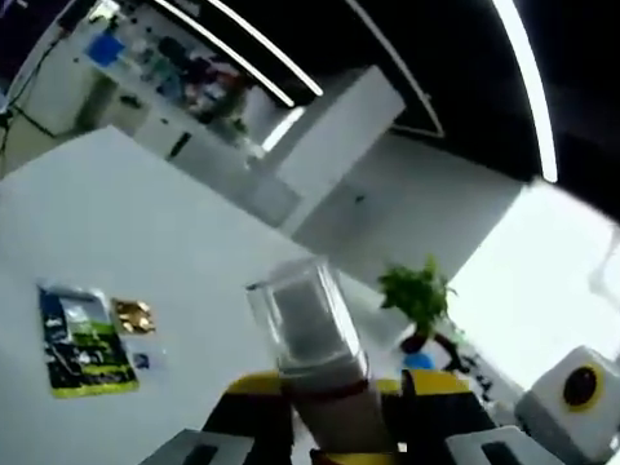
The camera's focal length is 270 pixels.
Operator: Find the depth of the point at (x=266, y=198). Give it in feet.
Robot: 6.9
Operator: Find the depth of the point at (x=200, y=105). Give it in feet.
Robot: 12.9
Operator: Find the depth of the point at (x=535, y=91). Give it in feet.
Robot: 4.1
Operator: Find the depth of the point at (x=301, y=159). Give it in feet.
Robot: 9.3
Operator: Find the depth of the point at (x=212, y=88). Give it in feet.
Robot: 14.1
Operator: Find the depth of the point at (x=506, y=79). Give it in feet.
Robot: 5.7
Operator: Camera distance of the point at (x=494, y=87) in feet?
Robot: 6.4
